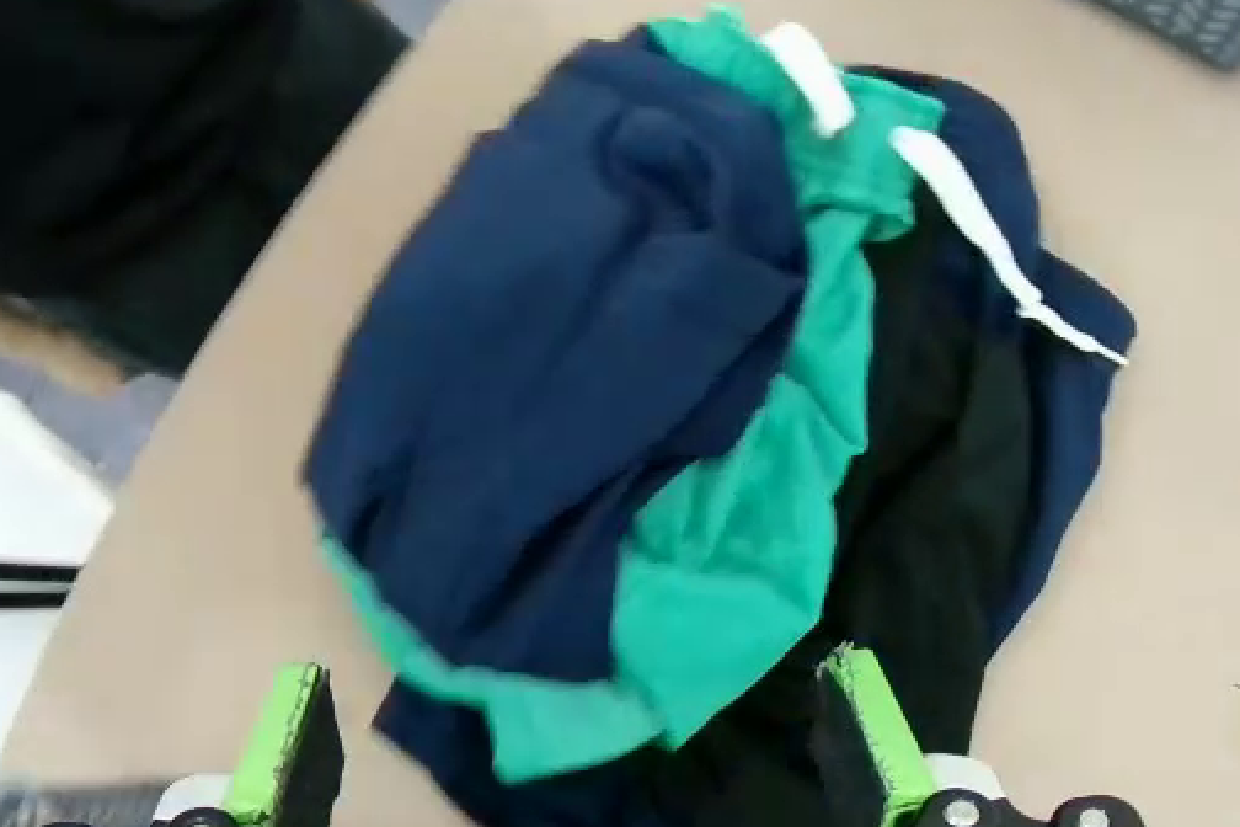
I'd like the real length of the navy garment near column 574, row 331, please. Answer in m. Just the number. 0.205
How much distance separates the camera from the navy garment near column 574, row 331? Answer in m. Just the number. 0.271
